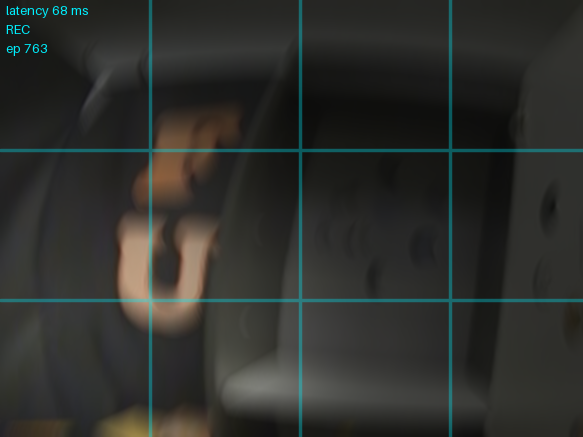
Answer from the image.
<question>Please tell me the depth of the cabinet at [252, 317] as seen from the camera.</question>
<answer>0.709 m</answer>
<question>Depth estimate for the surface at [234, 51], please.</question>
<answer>1.890 m</answer>
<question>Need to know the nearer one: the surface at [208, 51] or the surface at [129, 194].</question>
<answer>the surface at [129, 194]</answer>
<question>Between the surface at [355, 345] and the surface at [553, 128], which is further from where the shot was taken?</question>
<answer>the surface at [355, 345]</answer>
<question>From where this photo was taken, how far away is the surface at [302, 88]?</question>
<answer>0.728 m</answer>
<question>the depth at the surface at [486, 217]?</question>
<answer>0.781 m</answer>
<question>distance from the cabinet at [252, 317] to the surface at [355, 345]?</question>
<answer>0.259 m</answer>
